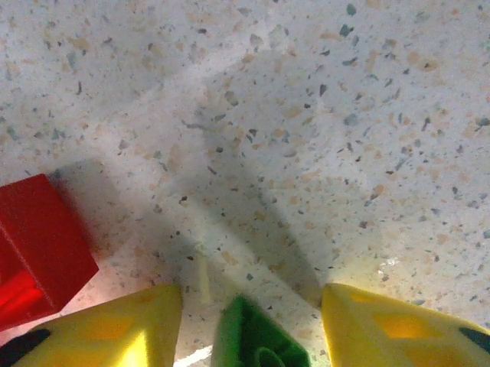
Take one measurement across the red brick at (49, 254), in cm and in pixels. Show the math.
Physical size ≈ 3.5 cm
Endpoints: (49, 180), (49, 315)
Size in pixels = 315 - 180 = 135 px
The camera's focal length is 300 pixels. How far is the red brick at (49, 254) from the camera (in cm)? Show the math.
Distance = focal length × physical size / size in pixels = 300 × 3.5 / 135 = 7.8 cm
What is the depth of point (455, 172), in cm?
8.1
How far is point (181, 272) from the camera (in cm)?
9.2
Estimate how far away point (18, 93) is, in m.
0.080
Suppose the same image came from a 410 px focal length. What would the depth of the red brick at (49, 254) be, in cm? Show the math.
Distance = focal length × physical size / size in pixels = 410 × 3.5 / 135 = 10.6 cm
